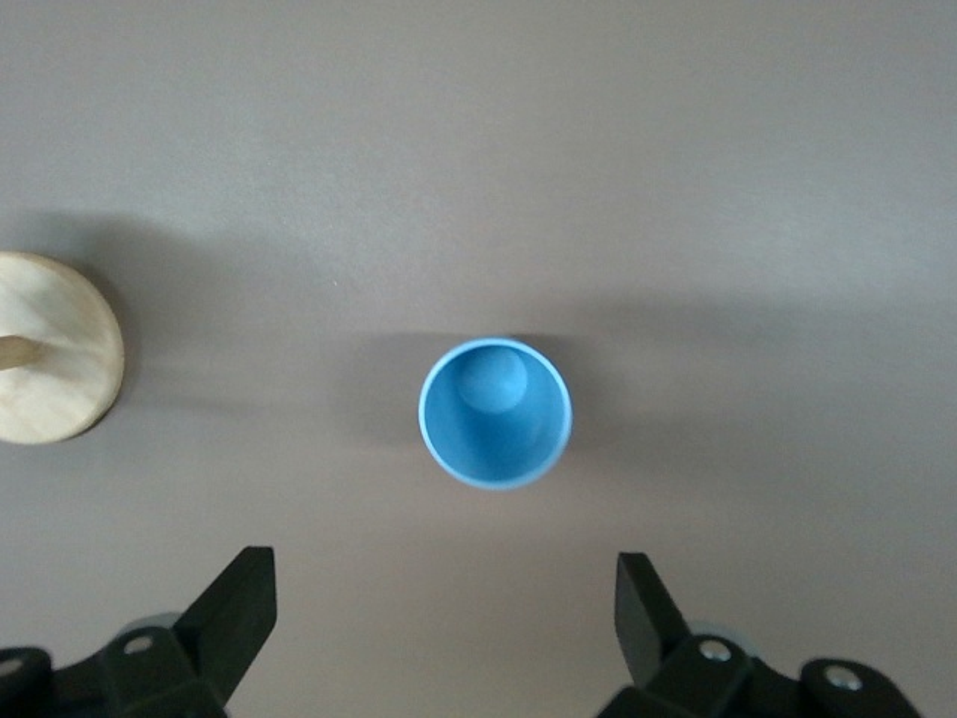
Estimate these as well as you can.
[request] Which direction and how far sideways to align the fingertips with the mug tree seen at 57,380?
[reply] 27.6 centimetres left
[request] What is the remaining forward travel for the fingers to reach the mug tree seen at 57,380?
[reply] roughly 22.4 centimetres
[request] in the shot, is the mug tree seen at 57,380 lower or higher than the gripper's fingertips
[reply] higher
